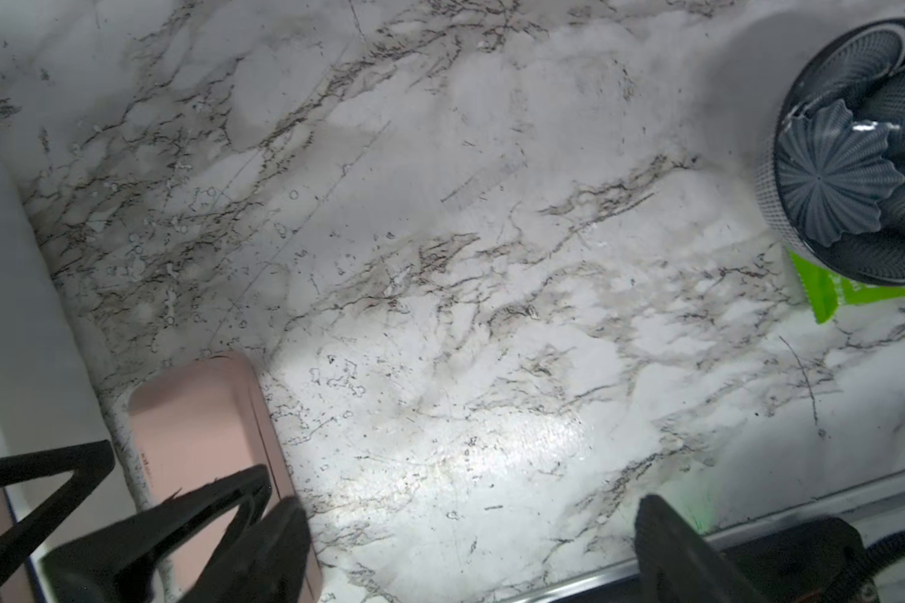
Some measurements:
<question>alignment move for the dark blue patterned bowl at <898, 151>?</question>
<answer>Right by 23 centimeters, up by 5 centimeters</answer>
<question>Tell me the along-axis distance from the gripper's tips to the dark blue patterned bowl at <898, 151>.</question>
<answer>17 centimeters</answer>
